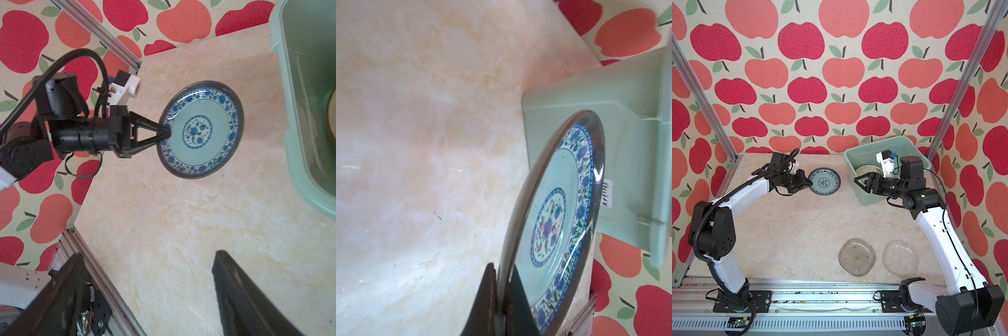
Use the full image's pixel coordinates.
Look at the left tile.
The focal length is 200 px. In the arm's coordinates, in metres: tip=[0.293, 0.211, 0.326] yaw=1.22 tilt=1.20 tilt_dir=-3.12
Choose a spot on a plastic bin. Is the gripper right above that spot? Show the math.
Plastic bin: at (310, 162)
Going straight down, the gripper lands at: (298, 279)
Gap right in the image: about 0.072 m
Gap up in the image: about 0.074 m
Image right, in the arm's axes = (cos(yaw), sin(yaw)) = (cos(1.22), sin(1.22)) = (0.344, 0.939)
Image up, in the arm's axes = (-sin(yaw), cos(yaw)) = (-0.939, 0.344)
Move = gap right * image right + gap up * image up = 0.072 * (0.344, 0.939) + 0.074 * (-0.939, 0.344) = (-0.045, 0.093) m
New position = tip + move = (0.293, 0.211) + (-0.045, 0.093) = (0.248, 0.304) m
Length of the move = sqrt((-0.045)^2 + 0.093^2) = 0.103 m
Lined up (within 0.02 m)? 0.103 >= 0.02, so no
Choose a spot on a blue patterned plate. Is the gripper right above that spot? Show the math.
Blue patterned plate: at (200, 130)
Going straight down, the gripper lands at: (298, 279)
Gap right in the image: about -0.045 m
Gap up in the image: about 0.200 m
Image right, in the arm's axes = (cos(yaw), sin(yaw)) = (cos(1.22), sin(1.22)) = (0.344, 0.939)
Image up, in the arm's axes = (-sin(yaw), cos(yaw)) = (-0.939, 0.344)
Move = gap right * image right + gap up * image up = -0.045 * (0.344, 0.939) + 0.200 * (-0.939, 0.344) = (-0.203, 0.027) m
New position = tip + move = (0.293, 0.211) + (-0.203, 0.027) = (0.090, 0.238) m
Length of the move = sqrt((-0.203)^2 + 0.027^2) = 0.205 m
Lined up (within 0.02 m)? 0.205 >= 0.02, so no
